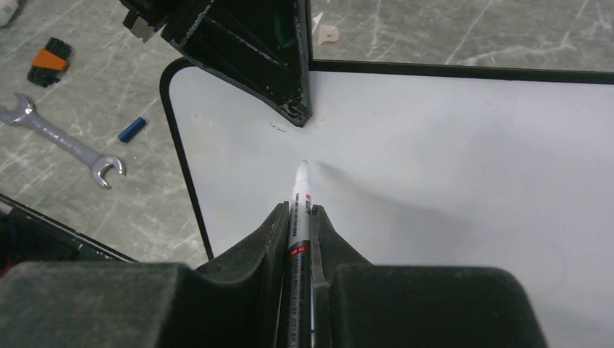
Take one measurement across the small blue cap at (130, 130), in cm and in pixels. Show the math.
True size: about 4.4 cm
Edges: (120, 141), (144, 118)
Apparent size = sqrt((144 - 120)^2 + (141 - 118)^2) = 33 px
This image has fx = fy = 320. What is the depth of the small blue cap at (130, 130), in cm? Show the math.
Distance = focal length * true size / apparent size = 320 * 4.4 / 33 = 42.7 cm
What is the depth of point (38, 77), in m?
0.462
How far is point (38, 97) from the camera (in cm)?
45.9
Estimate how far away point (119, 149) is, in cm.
43.3
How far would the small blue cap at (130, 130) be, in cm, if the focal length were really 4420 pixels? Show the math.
Distance = focal length * true size / apparent size = 4420 * 4.4 / 33 = 589.3 cm
